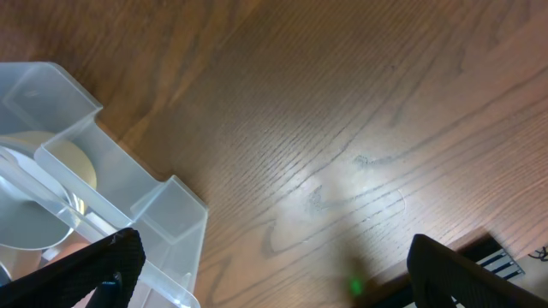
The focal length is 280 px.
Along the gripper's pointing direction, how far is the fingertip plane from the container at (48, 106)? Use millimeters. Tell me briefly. I'd say 209 millimeters.
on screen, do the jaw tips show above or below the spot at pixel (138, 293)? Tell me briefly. In the picture, the jaw tips are above the spot at pixel (138, 293).
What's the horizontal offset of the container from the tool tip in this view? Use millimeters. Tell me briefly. Best guess: 235 millimeters to the left.
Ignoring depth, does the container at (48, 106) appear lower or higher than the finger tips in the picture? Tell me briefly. The container at (48, 106) is higher in the picture.
